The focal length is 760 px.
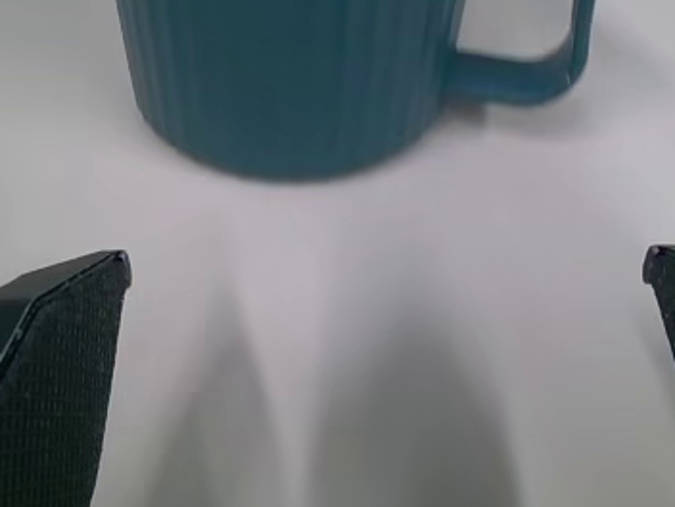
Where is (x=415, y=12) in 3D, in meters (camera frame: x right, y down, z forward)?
(0.014, -0.044, 0.136)

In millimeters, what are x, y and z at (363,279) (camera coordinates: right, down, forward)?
(5, 5, 144)

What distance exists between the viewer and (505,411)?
0.414 feet

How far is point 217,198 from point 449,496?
0.250ft

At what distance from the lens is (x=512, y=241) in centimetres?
15.2

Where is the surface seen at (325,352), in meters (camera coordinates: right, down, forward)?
(-0.002, 0.017, 0.133)

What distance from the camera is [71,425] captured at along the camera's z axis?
0.261 feet

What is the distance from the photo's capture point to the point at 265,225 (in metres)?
0.153

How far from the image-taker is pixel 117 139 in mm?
169

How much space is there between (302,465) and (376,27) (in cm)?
7.5

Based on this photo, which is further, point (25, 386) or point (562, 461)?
point (562, 461)

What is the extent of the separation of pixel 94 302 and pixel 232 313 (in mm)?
49

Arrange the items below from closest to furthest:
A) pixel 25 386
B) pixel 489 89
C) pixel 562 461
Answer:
pixel 25 386 < pixel 562 461 < pixel 489 89

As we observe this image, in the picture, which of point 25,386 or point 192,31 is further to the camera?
point 192,31

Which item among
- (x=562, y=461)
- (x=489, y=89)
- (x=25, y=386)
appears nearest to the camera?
(x=25, y=386)

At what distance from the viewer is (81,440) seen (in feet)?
0.269

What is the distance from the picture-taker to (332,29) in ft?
0.427

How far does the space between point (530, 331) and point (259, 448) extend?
5.3 cm

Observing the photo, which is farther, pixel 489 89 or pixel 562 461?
pixel 489 89

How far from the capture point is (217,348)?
0.432ft

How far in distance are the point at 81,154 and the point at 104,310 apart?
82 mm

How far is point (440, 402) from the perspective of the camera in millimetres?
127
